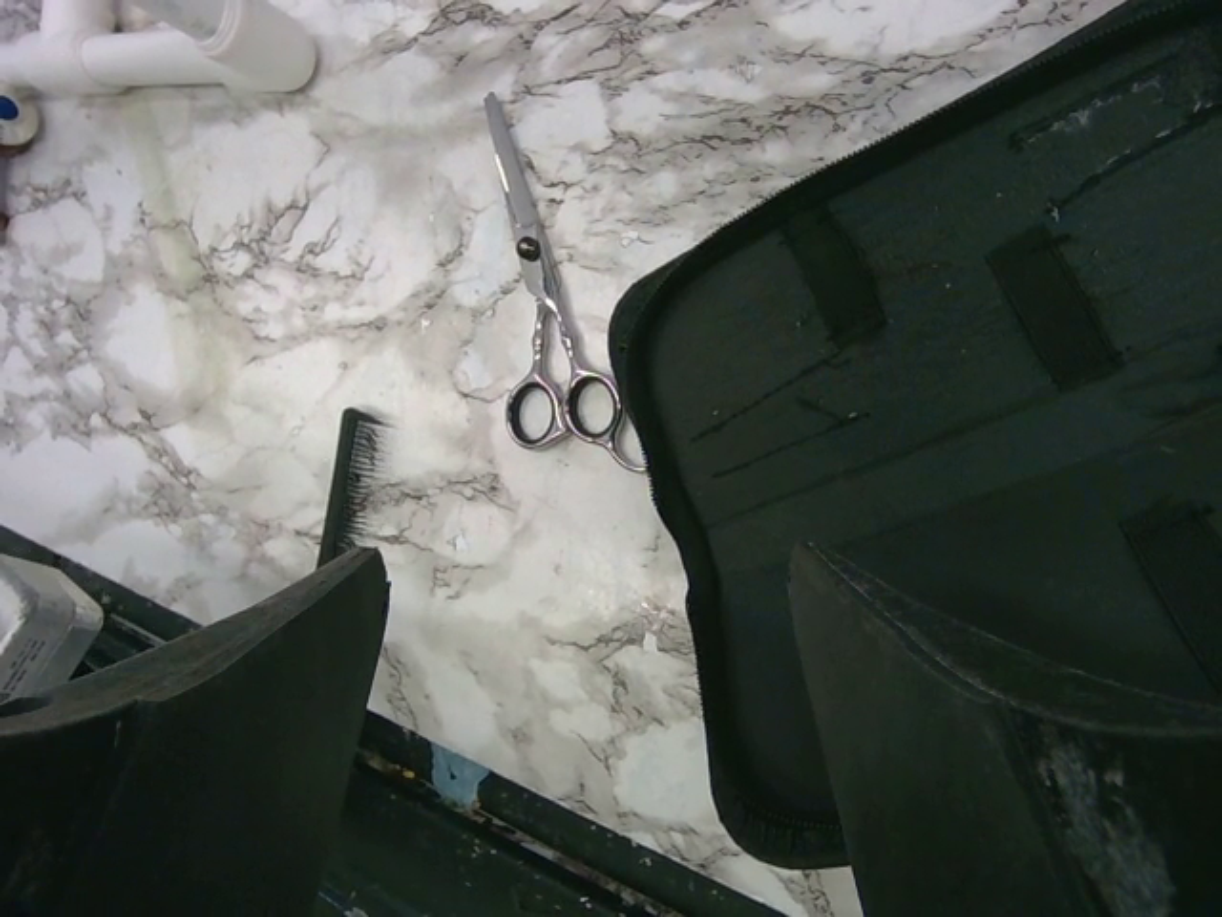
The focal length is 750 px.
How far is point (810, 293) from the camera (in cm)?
22.9
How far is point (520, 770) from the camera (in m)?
0.295
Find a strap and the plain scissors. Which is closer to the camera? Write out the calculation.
Strap: at (1037, 281), depth: about 20.3 cm
Plain scissors: at (541, 272), depth: about 28.9 cm
Depths: 20.3 < 28.9
Closer to the camera: strap
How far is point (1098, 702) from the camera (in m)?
0.068
